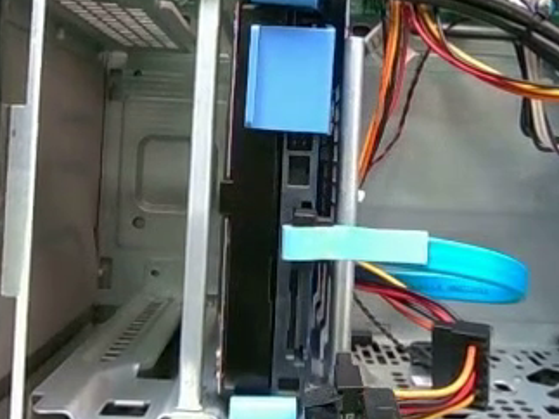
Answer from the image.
Need depth of the spot at pixel column 475, row 45 from the camera.
About 12.6 in
am i right that the spot at pixel column 253, row 106 is further from camera than the spot at pixel column 518, row 224
Write 1 for yes and 0 for no.
0
which is nearer, the spot at pixel column 225, row 257 or the spot at pixel column 535, row 269
The spot at pixel column 225, row 257
How far away does the spot at pixel column 321, row 59 sit from the point where this was shot?
About 6.6 in
what is distance of the spot at pixel column 225, row 267 to the camera
About 7.0 in
